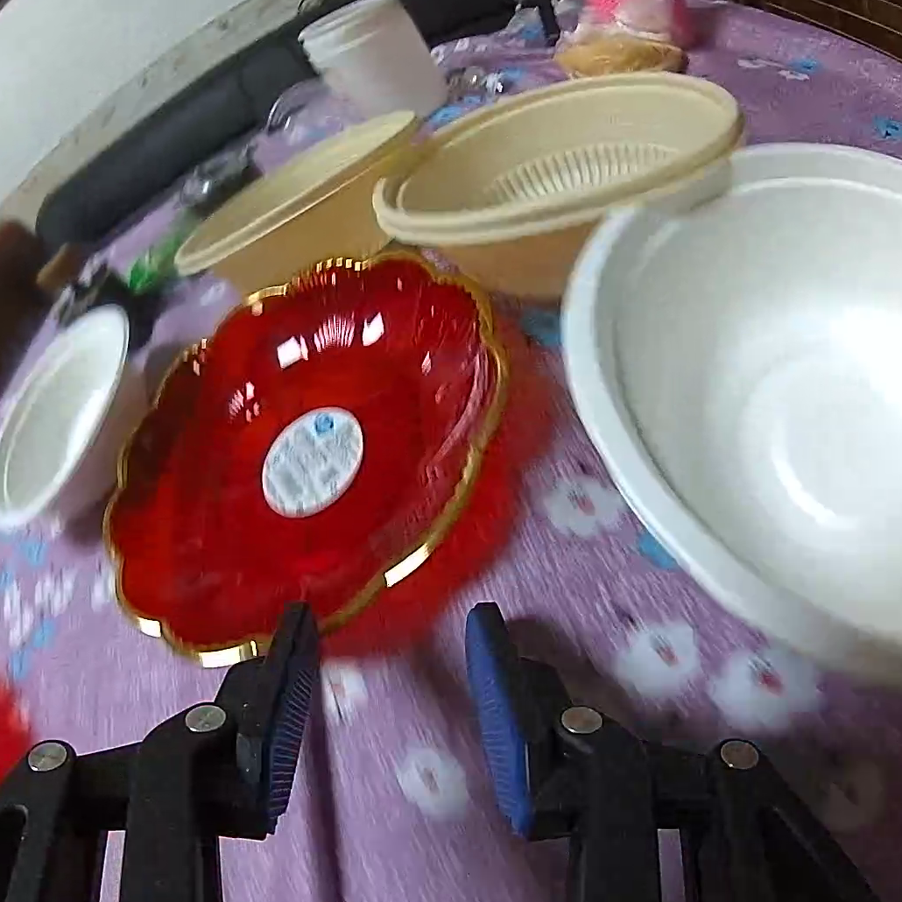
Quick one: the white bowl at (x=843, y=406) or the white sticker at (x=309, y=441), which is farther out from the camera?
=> The white sticker.
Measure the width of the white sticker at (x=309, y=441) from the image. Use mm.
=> Approximately 44 millimeters.
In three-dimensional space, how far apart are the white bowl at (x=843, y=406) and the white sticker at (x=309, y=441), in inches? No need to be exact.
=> Approximately 7 inches.
